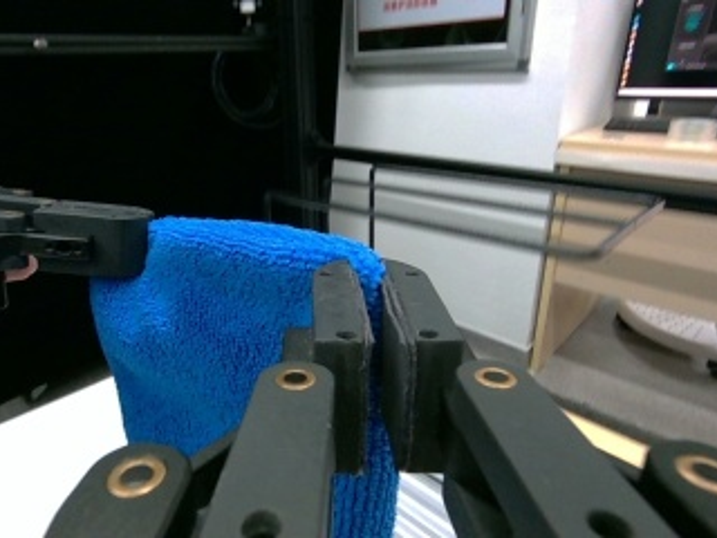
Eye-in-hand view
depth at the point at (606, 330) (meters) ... 1.86
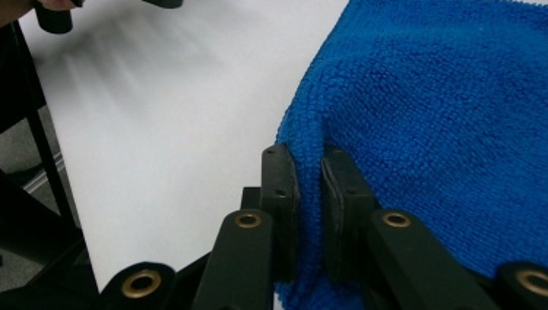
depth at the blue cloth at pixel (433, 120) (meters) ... 0.11
